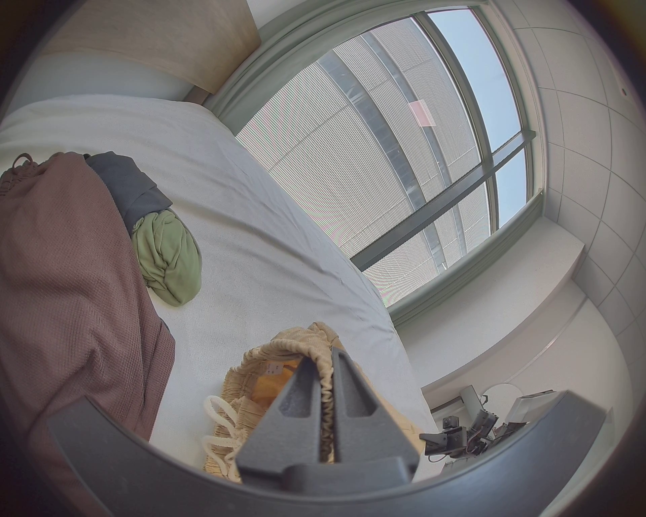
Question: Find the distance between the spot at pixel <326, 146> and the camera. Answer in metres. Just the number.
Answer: 1.028

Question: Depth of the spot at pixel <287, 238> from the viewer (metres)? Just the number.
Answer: 0.599

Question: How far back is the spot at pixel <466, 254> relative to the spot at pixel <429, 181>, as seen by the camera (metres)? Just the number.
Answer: 0.395

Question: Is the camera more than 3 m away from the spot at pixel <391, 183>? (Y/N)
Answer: N

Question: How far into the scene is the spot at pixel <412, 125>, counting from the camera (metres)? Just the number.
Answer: 0.989

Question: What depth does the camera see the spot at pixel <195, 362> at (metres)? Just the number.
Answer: 0.161

